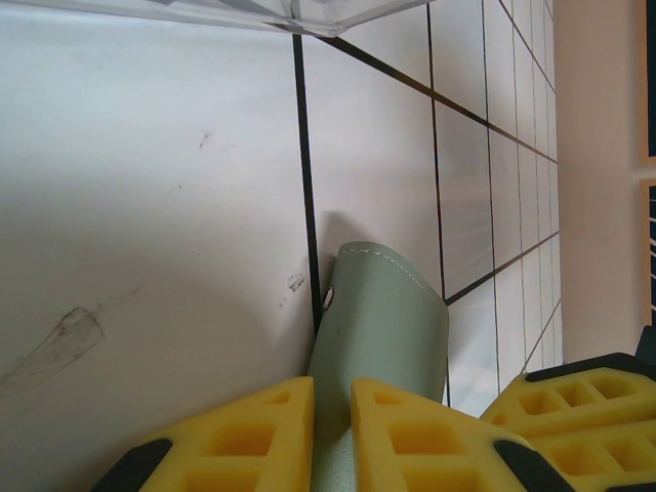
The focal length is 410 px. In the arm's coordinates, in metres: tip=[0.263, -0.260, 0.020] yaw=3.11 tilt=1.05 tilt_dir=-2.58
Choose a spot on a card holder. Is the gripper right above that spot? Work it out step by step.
Card holder: pixel (384, 319)
Going straight down, the gripper lands at: (330, 395)
Error right in the image ≈ 0.020 m
Error up in the image ≈ 0.016 m
Image right, in the arm's axes = (cos(yaw), sin(yaw)) = (cos(3.11), sin(3.11)) = (-1.000, 0.032)
Image up, in the arm's axes = (-sin(yaw), cos(yaw)) = (-0.032, -1.000)
Move = error right · image right + error up · image up = 0.020 · (-1.000, 0.032) + 0.016 · (-0.032, -1.000) = (-0.021, -0.015) m
Target = tip + move = (0.263, -0.260) + (-0.021, -0.015) = (0.242, -0.275) m
Length of the move = √((-0.021)² + (-0.015)²) = 0.026 m
Lined up (within 0.02 m)? 0.026 ≥ 0.02, so no
